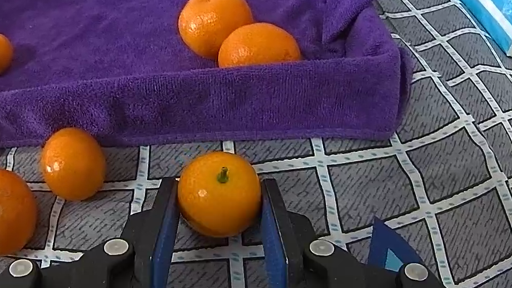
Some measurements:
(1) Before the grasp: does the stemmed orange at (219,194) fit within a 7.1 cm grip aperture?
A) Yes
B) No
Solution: A
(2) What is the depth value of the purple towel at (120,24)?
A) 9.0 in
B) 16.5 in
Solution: A
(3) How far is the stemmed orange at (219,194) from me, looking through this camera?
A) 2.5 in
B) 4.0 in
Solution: B
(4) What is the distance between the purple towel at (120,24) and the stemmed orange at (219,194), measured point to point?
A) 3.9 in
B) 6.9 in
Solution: B
